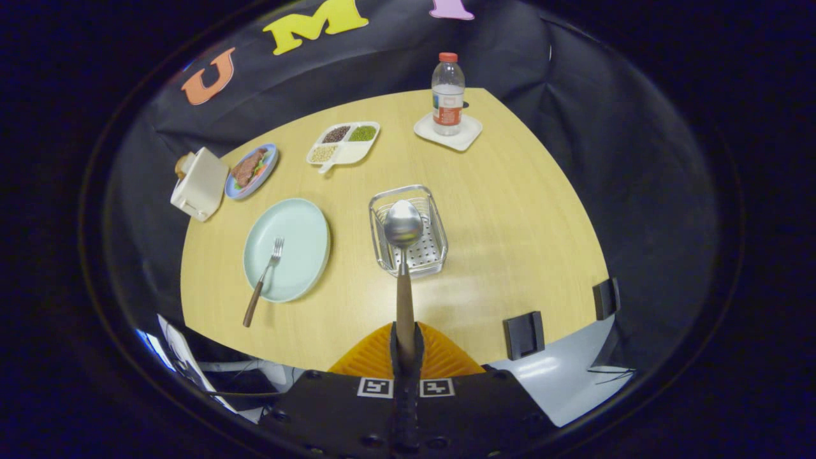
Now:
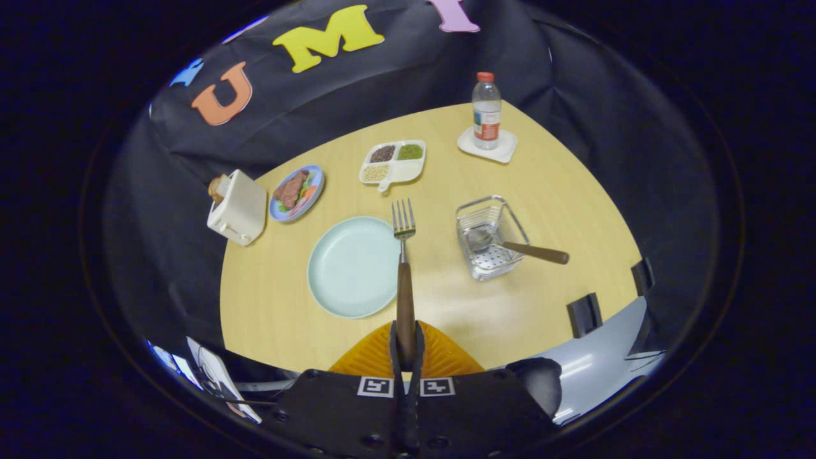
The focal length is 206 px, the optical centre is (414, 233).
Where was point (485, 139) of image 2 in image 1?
[443, 124]
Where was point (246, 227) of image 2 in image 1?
[203, 203]
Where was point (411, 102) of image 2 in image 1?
[385, 84]
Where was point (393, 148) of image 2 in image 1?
[347, 129]
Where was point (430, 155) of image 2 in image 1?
[382, 138]
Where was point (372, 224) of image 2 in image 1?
[304, 206]
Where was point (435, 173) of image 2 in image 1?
[382, 156]
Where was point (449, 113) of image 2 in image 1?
[417, 97]
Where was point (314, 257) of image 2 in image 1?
[252, 239]
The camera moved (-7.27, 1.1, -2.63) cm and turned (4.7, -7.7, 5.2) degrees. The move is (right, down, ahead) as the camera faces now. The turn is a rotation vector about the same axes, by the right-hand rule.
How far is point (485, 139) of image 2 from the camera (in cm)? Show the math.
In image 1: (443, 124)
Lens distortion: too large to triangulate
Estimated depth ≈ 39.5 cm
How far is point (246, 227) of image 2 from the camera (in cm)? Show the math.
In image 1: (203, 203)
Lens distortion: too large to triangulate
Estimated depth ≈ 42.4 cm
